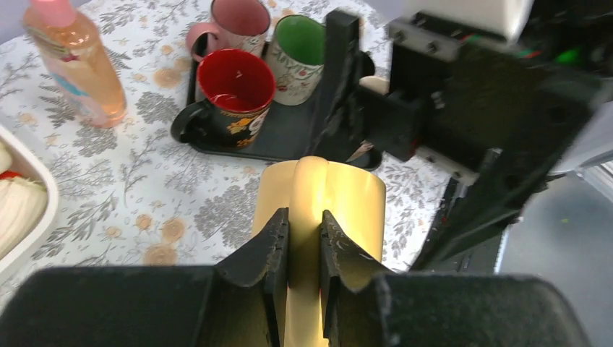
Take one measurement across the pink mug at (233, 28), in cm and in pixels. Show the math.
Actual size ≈ 12.1 cm
Endpoints: (188, 32), (269, 25)
Size in pixels = √((269 - 188)² + (32 - 25)²) = 81 px
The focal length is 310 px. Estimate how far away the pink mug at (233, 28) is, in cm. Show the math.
Depth = focal length · actual size / size in pixels = 310 · 12.1 / 81 = 46.3 cm
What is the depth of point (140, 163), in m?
0.441
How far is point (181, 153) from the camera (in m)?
0.467
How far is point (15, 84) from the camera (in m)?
0.422
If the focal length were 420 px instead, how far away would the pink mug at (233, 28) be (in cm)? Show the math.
Depth = focal length · actual size / size in pixels = 420 · 12.1 / 81 = 62.7 cm
